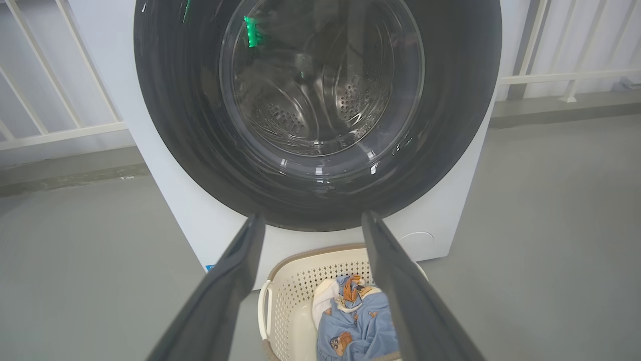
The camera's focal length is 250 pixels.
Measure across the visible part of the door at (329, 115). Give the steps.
True size ≈ 46.2 cm
Edge pixels: (150, 115), (484, 115)
Size in pixels = 484 − 150 = 334 px
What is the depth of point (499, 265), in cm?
59.8
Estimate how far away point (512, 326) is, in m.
0.480
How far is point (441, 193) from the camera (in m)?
0.501
